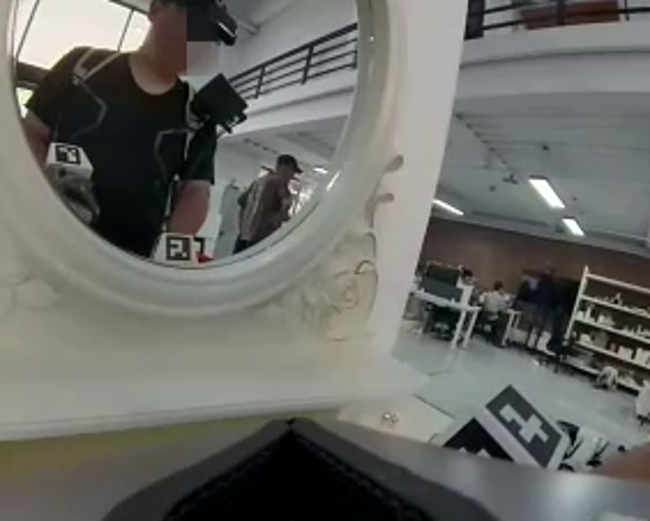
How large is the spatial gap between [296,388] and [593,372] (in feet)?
20.896

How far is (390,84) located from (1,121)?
1.603 feet

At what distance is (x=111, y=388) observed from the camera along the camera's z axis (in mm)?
271

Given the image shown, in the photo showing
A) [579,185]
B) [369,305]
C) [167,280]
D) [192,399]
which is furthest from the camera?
[579,185]

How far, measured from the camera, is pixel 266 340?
0.458m

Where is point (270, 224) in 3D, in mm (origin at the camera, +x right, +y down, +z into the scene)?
(-71, -47, 451)

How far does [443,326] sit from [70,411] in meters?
5.685

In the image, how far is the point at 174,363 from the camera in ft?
1.193

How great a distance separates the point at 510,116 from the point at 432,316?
11.156 feet

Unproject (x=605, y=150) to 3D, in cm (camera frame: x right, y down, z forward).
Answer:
(282.6, -106.8, 296.1)

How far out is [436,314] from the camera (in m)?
5.514

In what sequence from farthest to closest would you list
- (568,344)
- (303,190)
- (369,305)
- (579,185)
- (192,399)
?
(568,344) → (579,185) → (369,305) → (303,190) → (192,399)

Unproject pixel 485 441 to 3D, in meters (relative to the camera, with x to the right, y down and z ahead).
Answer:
(0.096, 0.106, 0.186)

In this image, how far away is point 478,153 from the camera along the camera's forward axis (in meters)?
3.939

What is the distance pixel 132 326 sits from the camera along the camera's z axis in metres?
0.333

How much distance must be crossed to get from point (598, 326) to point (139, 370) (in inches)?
253.01

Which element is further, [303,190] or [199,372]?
[303,190]

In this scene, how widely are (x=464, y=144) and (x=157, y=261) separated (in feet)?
13.667

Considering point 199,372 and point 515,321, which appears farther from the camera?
point 515,321

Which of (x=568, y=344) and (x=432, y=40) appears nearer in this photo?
(x=432, y=40)

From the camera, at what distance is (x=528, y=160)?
12.399ft

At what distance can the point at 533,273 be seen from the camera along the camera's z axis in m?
5.337

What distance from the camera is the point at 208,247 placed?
391mm
